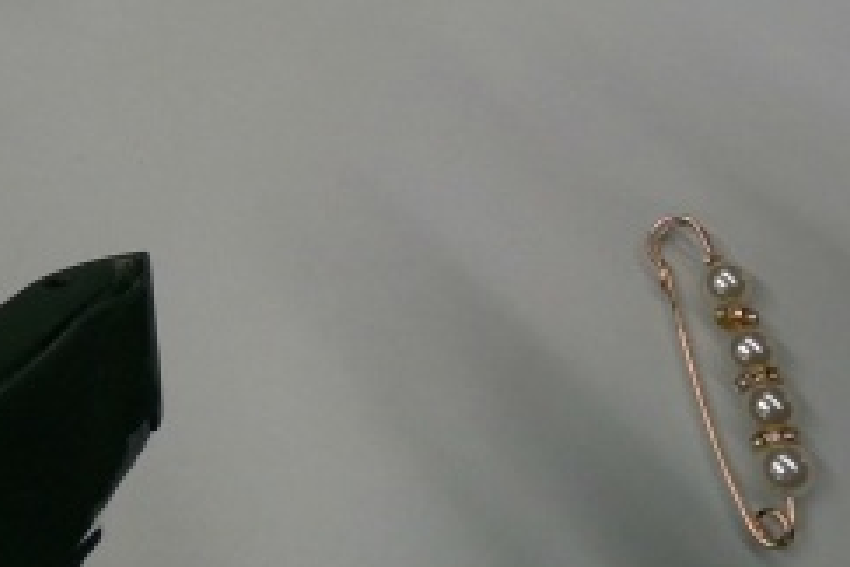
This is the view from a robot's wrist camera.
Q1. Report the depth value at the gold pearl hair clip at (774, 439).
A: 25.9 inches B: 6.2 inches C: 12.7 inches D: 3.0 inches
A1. B

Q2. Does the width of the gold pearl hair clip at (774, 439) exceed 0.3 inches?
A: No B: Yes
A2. B

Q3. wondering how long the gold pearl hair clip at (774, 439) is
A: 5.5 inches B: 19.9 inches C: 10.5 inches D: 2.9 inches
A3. D

